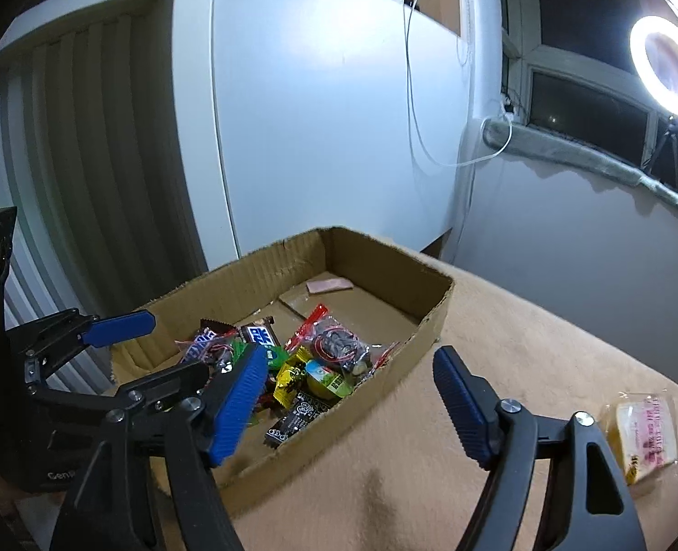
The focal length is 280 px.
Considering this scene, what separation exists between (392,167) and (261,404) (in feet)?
1.322

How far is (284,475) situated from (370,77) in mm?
442

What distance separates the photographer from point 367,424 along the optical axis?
18.5cm

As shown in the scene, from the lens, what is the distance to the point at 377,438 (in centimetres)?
17.5

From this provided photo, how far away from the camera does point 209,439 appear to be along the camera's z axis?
6.5 cm

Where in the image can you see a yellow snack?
(645,436)

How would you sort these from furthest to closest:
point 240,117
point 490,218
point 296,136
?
point 490,218, point 296,136, point 240,117

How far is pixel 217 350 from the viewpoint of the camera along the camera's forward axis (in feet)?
0.647

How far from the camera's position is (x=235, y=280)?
0.263 metres

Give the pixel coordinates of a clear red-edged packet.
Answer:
(340, 343)

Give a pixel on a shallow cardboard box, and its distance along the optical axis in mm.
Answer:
(431, 325), 201 mm

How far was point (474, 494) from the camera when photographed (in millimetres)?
129

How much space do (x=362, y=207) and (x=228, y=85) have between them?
0.896 feet

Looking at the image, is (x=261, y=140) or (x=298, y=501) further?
(x=261, y=140)

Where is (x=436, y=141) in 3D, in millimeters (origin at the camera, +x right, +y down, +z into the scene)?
(199, -277, 507)

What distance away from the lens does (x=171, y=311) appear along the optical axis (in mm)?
222

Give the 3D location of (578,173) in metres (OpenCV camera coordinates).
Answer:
(0.551, -0.236, 0.438)

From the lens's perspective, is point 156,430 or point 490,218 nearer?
point 156,430

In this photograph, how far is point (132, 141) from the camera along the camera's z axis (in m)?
0.245

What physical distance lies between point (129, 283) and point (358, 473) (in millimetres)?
372
